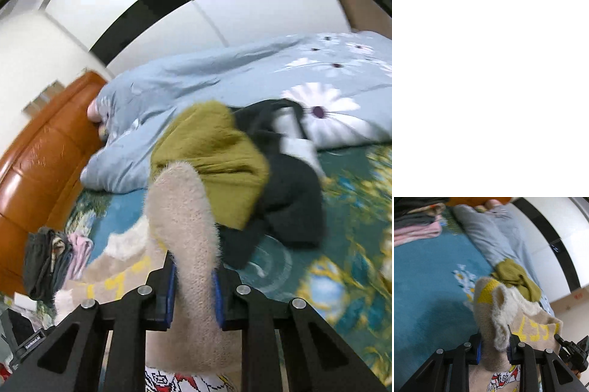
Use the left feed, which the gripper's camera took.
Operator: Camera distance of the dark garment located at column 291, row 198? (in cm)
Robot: 22 cm
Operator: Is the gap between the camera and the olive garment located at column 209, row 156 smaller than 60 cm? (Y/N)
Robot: Y
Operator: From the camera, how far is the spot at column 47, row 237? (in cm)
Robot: 46 cm
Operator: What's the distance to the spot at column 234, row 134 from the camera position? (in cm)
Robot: 31 cm
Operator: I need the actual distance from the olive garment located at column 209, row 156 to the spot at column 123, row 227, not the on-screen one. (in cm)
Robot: 37 cm
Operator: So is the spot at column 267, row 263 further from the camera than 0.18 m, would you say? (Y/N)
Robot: Y
